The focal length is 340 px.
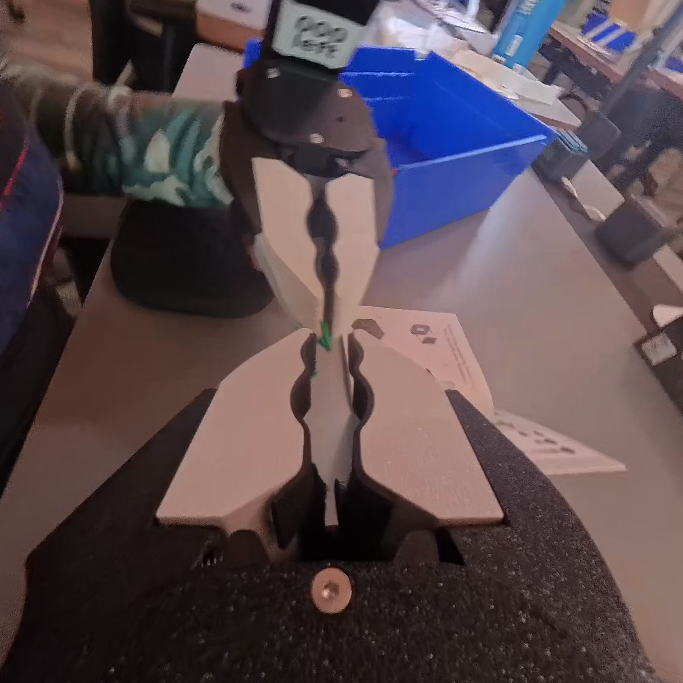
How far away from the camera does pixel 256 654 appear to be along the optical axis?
1.65 inches

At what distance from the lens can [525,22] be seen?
649 mm

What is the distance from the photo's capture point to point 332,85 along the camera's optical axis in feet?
0.638

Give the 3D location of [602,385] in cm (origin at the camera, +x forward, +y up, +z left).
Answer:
(33.2, -4.4, -25.3)

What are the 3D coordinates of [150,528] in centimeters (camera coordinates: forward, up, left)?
(6.0, -3.4, 3.5)

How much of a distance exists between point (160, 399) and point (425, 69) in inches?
21.21

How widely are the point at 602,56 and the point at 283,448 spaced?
9.750 feet

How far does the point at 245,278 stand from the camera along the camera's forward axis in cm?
27.5

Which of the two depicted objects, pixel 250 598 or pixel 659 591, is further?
pixel 659 591

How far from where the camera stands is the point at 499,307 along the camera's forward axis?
1.187 feet

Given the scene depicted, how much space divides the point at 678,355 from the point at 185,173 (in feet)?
1.569

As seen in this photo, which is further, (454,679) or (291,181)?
(291,181)

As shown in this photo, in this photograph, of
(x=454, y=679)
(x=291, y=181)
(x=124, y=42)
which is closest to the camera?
(x=454, y=679)

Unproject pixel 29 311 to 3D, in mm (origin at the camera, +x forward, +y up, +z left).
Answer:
(208, 18, 192)

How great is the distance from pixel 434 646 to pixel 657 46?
109.0cm

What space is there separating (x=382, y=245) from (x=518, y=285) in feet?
0.545

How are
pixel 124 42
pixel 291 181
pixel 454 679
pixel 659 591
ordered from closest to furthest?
1. pixel 454 679
2. pixel 291 181
3. pixel 659 591
4. pixel 124 42

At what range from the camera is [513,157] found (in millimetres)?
377

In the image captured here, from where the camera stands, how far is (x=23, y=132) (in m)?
0.168

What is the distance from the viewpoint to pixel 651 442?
0.994ft

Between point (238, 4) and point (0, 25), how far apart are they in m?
2.383

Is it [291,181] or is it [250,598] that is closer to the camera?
[250,598]

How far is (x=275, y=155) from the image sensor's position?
6.94 inches
